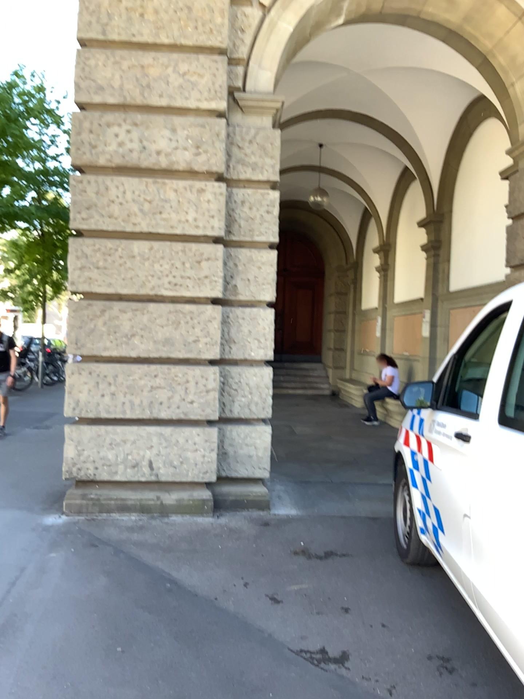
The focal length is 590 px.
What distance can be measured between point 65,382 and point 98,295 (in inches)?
30.1

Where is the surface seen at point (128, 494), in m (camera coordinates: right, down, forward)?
(-1.11, 1.21, 4.84)

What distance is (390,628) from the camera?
10.1ft

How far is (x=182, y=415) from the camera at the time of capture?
4.86 m

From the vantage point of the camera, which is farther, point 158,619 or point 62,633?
point 158,619

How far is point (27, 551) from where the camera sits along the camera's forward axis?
12.8 ft

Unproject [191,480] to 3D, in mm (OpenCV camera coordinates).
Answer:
(-599, 1106, 4879)

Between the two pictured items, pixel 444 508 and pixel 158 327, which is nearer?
pixel 444 508

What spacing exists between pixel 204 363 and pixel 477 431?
278 cm

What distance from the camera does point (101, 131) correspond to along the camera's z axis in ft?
15.4

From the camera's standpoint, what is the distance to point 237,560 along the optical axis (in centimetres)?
396

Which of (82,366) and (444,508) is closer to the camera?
(444,508)

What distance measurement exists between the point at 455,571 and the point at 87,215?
3695 millimetres

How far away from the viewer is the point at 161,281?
4793 mm

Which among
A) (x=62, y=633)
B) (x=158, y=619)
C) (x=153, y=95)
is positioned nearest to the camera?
(x=62, y=633)

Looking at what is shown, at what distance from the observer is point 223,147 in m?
4.92

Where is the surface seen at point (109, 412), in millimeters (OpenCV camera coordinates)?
(-1253, 528, 4777)

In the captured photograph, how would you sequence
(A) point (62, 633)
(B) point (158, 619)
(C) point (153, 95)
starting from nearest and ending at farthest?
(A) point (62, 633)
(B) point (158, 619)
(C) point (153, 95)

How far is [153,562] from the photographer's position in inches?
151

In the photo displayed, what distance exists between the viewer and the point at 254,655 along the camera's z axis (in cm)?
276

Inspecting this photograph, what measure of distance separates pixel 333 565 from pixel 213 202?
2.96 metres

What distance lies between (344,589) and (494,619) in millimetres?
1363

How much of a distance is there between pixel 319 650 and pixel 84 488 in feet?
8.80
